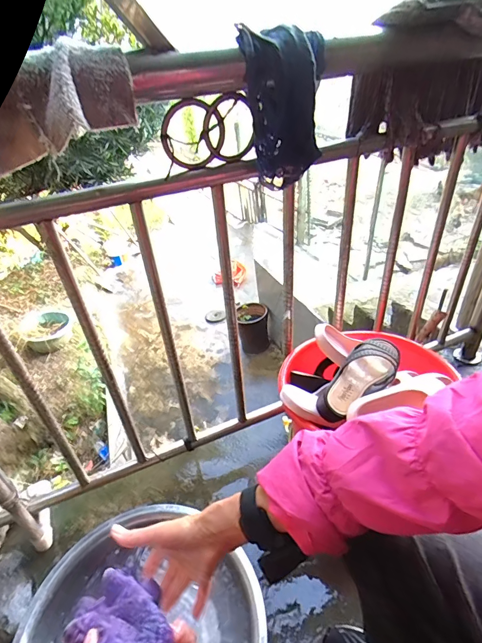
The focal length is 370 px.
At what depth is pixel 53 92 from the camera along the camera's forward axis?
0.394 metres

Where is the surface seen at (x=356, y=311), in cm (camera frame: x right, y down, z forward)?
(65.8, -5.5, 207.8)

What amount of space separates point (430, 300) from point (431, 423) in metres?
1.620

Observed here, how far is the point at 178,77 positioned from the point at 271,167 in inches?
6.98

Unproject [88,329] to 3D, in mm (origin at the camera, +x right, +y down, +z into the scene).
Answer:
(-266, 14, 635)

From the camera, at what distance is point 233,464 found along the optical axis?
0.995 meters

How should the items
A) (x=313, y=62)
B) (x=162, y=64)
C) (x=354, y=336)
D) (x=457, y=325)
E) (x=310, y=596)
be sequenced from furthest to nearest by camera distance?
(x=457, y=325) → (x=354, y=336) → (x=310, y=596) → (x=313, y=62) → (x=162, y=64)

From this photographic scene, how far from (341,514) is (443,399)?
14.6 centimetres

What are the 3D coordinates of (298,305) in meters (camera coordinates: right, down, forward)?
(0.392, -0.105, 2.475)

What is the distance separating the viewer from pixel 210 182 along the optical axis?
0.570 metres

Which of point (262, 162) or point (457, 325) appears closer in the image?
point (262, 162)

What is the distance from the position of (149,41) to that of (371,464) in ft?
1.727

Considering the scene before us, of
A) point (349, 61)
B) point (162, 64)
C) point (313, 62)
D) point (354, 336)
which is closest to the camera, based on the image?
point (162, 64)

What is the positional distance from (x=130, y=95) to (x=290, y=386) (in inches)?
21.14

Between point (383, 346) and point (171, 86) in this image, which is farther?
point (383, 346)

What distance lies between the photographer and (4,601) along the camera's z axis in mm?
754

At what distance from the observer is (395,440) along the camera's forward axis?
0.315 meters

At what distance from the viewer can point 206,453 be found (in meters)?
1.024

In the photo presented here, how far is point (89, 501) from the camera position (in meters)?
0.951

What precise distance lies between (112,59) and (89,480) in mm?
811

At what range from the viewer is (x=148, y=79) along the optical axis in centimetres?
45.3

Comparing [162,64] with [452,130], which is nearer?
[162,64]

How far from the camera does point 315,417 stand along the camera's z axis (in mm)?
667
